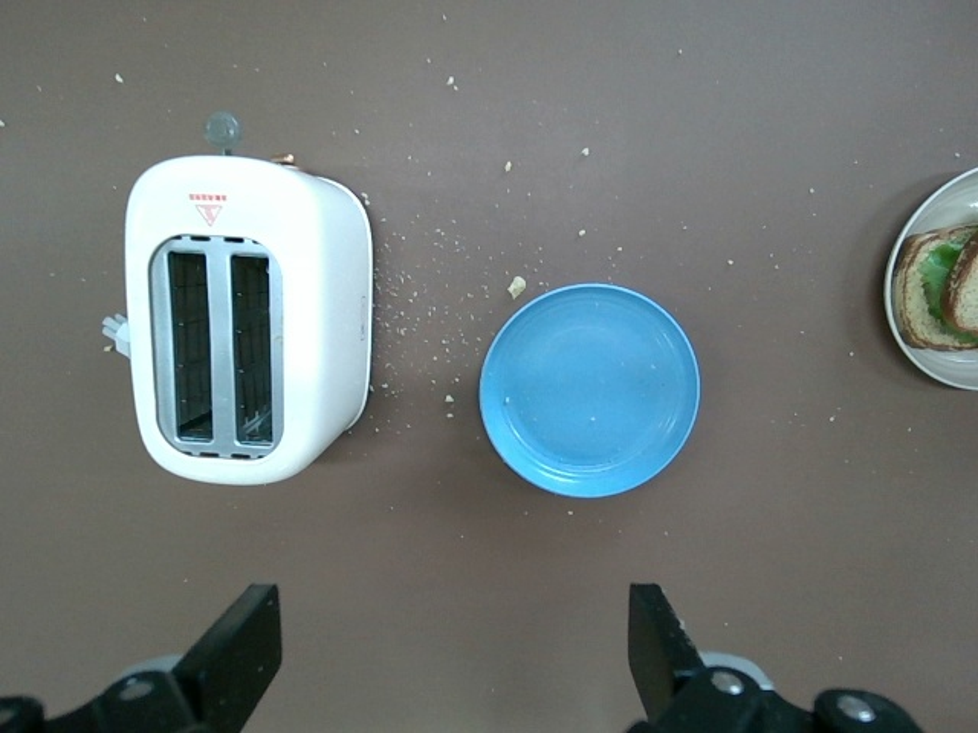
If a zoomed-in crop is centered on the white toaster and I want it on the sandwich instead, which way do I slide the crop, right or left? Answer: right
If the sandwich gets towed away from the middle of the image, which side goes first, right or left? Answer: right
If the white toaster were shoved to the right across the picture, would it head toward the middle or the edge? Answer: the middle
